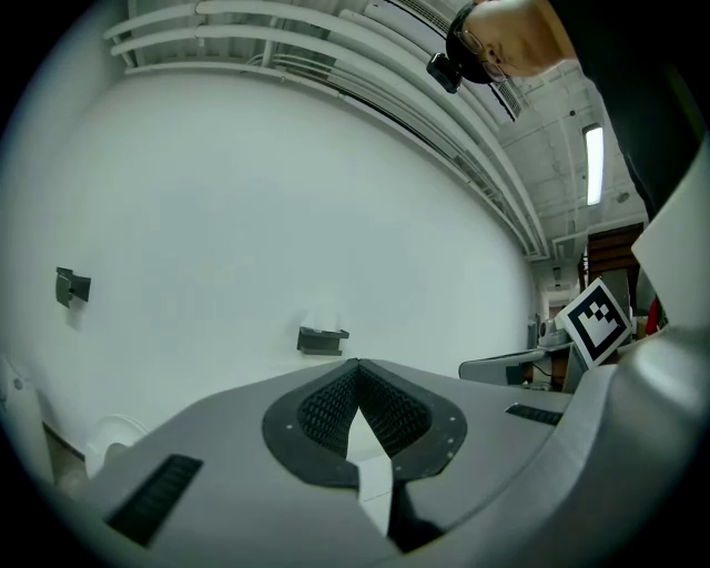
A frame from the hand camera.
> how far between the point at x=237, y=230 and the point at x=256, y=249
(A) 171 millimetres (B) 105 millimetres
B
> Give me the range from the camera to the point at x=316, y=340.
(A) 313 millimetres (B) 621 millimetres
B
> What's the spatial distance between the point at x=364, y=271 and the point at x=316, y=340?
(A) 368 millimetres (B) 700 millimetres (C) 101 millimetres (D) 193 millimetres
A
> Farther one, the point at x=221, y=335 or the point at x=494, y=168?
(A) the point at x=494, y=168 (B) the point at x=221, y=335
A
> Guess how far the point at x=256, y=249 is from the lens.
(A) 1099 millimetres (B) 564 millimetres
B
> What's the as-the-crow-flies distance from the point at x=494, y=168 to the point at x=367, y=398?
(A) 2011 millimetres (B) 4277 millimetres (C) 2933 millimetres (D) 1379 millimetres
A
